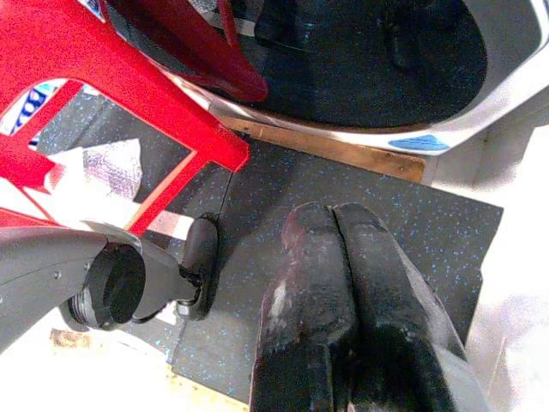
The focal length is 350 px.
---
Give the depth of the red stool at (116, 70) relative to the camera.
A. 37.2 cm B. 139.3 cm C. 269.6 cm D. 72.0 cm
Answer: A
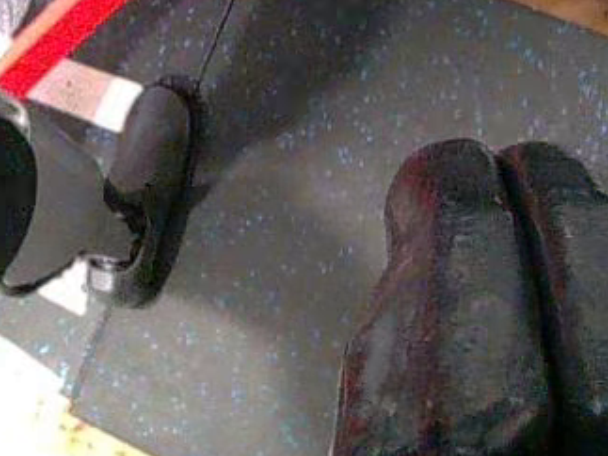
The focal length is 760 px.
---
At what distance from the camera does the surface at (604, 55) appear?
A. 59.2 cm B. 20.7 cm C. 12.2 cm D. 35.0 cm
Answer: A
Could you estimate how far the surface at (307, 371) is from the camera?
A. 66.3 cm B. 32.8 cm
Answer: A
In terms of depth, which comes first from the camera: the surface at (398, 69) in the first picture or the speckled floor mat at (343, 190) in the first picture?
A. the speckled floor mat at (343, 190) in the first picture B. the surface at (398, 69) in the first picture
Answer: B
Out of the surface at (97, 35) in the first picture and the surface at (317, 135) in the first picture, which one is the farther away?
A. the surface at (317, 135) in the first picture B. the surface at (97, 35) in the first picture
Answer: A
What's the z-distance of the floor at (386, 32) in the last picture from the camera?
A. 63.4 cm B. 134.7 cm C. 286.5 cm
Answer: A
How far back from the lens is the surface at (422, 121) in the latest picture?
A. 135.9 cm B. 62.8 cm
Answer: B
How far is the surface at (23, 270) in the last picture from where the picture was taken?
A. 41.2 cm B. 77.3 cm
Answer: A
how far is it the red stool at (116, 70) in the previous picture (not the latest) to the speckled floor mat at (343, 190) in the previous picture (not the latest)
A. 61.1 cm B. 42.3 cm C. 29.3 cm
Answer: B
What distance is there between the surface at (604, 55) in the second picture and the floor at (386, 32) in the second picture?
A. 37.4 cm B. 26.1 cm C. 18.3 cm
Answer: C
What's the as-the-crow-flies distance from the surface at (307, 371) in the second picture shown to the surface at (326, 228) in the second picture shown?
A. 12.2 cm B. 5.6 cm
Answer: A
